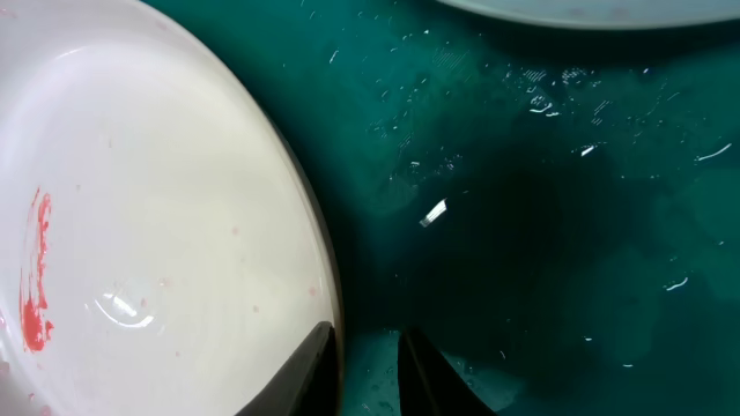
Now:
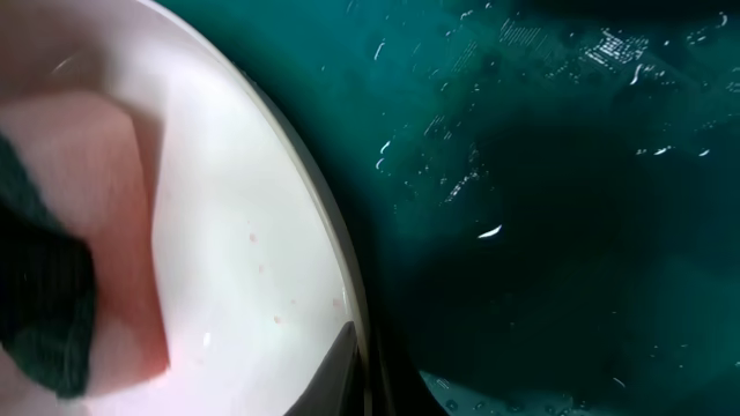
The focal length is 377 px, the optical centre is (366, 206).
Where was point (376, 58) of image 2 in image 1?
[331, 62]
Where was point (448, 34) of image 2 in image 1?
[391, 50]
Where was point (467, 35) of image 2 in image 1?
[407, 53]
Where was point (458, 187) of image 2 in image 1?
[392, 176]
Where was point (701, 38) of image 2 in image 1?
[577, 82]
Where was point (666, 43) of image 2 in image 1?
[553, 83]
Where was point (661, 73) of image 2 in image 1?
[549, 105]
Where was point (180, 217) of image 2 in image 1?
[138, 184]
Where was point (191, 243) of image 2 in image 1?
[146, 209]
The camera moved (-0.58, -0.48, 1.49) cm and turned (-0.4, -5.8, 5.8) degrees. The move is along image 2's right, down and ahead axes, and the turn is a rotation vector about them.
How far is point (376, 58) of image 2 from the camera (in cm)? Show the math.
In image 1: (331, 62)
Lens distortion: small
With the camera's turn undone = (331, 62) rotated by (0.4, 5.8, -5.8) degrees = (355, 62)
Parallax in x = 355 − 376 = -21 px
Pixels from centre = 355 − 366 = -11 px
Depth = (focal length × move right − pixels from centre × move ahead) ÷ parallax = (377 × (-0.58) − (-11) × 1.49) ÷ (-21) = (-218.66 − (-16.39)) ÷ (-21) = -202.27 ÷ (-21) = 9.6 cm
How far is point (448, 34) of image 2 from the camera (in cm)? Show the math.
In image 1: (391, 50)
Lens distortion: small
With the camera's turn undone = (391, 50) rotated by (0.4, 5.8, -5.8) degrees = (413, 42)
Parallax in x = 413 − 448 = -35 px
Pixels from centre = 413 − 366 = 47 px
Depth = (focal length × move right − pixels from centre × move ahead) ÷ parallax = (377 × (-0.58) − 47 × 1.49) ÷ (-35) = (-218.66 − 70.03) ÷ (-35) = -288.69 ÷ (-35) = 8.2 cm
